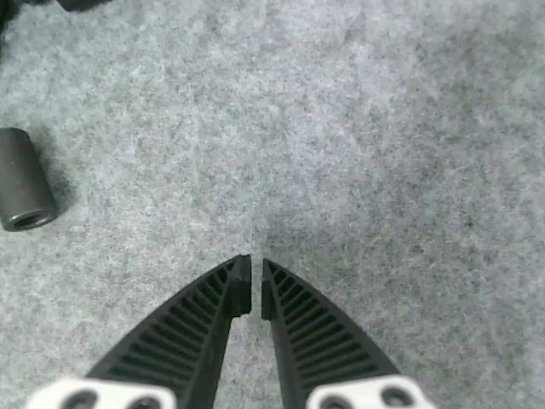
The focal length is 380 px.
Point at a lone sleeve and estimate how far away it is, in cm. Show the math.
Pixel: (25, 192)
Edges: (28, 136), (28, 229)
Apparent size = 229 − 136 = 93 px
Physical size ≈ 3.5 cm
Distance = focal length × physical size ÷ apparent size = 380 × 3.5 ÷ 93 = 14.3 cm
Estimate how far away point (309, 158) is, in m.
0.141
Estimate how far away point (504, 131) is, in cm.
13.8
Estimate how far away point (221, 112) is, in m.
0.144
